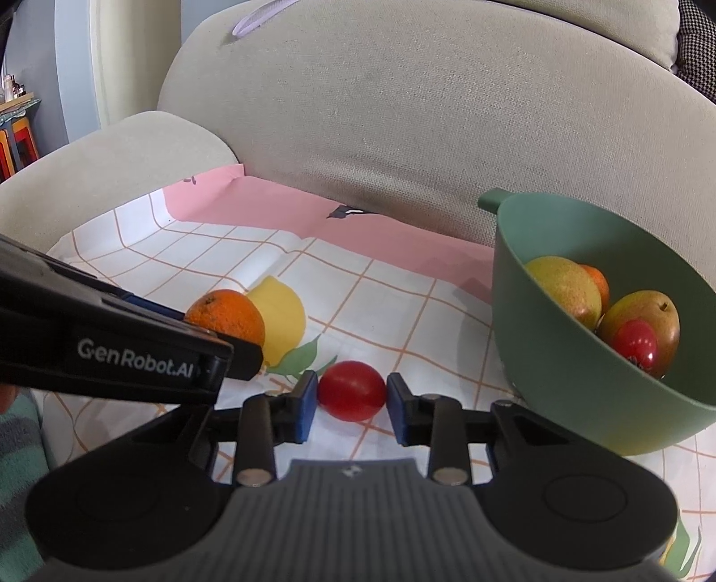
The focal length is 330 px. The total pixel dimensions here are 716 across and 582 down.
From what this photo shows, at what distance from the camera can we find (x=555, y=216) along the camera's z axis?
0.689 feet

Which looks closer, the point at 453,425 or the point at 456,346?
the point at 453,425

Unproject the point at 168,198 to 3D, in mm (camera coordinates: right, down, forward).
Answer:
(-205, -113, 314)

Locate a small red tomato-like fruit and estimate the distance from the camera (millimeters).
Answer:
(351,391), 129 millimeters

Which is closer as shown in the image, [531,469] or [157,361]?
[531,469]

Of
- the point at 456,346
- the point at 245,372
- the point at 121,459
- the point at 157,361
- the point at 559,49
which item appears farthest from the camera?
the point at 559,49

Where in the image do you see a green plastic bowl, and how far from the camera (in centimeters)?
[564,385], 11.8 centimeters

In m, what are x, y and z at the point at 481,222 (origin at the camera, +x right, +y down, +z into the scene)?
(0.126, -0.079, 0.310)

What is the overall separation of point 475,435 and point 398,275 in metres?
0.160

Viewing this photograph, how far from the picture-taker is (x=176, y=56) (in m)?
0.392

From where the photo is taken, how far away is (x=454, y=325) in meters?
0.203

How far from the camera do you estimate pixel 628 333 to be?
0.129 meters

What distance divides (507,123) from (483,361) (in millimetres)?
231

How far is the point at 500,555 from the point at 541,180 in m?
0.320

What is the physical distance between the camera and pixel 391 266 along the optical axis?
0.243 m

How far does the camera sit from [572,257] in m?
0.225

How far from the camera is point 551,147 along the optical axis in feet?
0.831

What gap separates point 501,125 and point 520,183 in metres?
0.060

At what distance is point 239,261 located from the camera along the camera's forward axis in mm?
236
